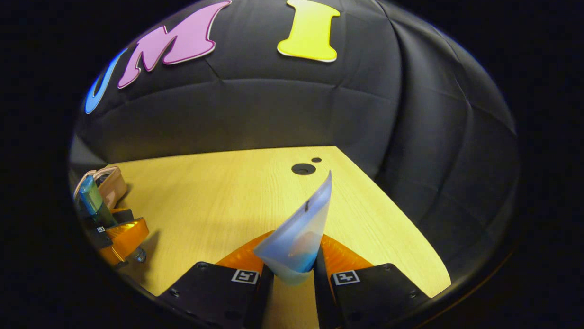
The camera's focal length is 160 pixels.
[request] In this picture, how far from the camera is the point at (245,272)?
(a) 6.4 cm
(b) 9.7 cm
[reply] a
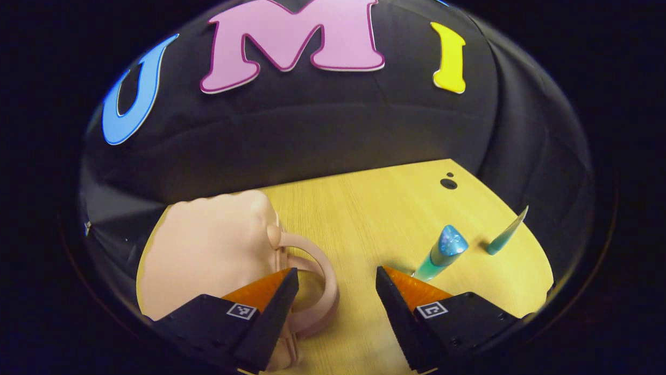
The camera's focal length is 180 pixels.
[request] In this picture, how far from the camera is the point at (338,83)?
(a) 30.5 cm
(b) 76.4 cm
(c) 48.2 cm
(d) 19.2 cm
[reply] a
